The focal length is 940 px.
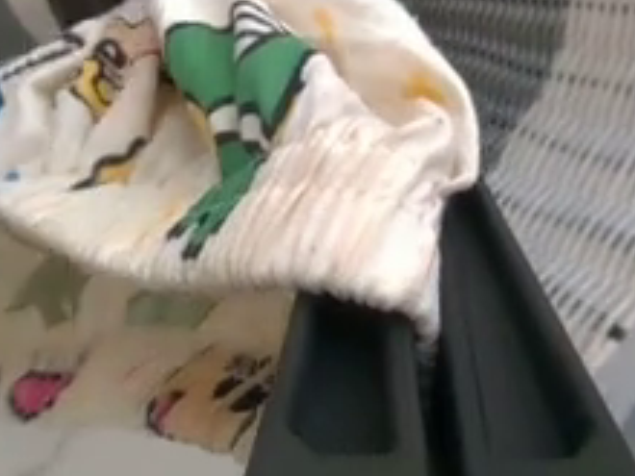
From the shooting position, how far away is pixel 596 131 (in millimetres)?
505

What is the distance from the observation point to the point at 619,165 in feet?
1.58

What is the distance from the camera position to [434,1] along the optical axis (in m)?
0.64

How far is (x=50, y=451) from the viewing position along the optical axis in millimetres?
791

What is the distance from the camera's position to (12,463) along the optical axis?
77.3 cm

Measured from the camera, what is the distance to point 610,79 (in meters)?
0.51

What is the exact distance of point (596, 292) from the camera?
1.473 feet

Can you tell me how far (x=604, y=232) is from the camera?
466 millimetres
